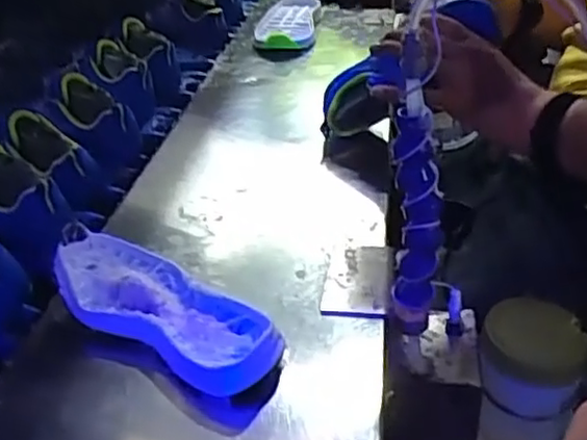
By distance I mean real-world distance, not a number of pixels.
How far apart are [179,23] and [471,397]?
82.4cm

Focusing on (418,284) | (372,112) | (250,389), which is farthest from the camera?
(372,112)

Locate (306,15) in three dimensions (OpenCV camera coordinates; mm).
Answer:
(21, -328, 1112)

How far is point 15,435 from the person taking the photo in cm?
40.4

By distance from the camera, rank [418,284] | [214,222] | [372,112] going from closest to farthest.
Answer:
1. [418,284]
2. [214,222]
3. [372,112]

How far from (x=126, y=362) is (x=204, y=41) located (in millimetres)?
771

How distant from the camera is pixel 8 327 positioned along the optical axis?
0.520m

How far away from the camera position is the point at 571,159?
61.6 cm

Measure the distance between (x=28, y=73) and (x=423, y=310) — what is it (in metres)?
0.758

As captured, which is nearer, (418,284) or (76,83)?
(418,284)

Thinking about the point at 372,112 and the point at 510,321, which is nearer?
the point at 510,321

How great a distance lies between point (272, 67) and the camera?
3.127 ft

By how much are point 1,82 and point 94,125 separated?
0.367m

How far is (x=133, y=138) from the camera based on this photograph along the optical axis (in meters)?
0.771

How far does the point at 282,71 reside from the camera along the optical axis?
0.944 meters

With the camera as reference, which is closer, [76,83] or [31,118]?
[31,118]

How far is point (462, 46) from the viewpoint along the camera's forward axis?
63.8 cm

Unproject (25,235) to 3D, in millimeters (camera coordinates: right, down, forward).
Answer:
(-220, 13, 568)

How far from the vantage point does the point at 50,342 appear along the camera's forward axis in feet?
1.542

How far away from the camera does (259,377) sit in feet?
1.361

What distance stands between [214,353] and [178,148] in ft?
1.132

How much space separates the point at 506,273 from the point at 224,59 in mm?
512

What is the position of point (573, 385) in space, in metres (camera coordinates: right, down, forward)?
(0.196, 0.116, 0.489)
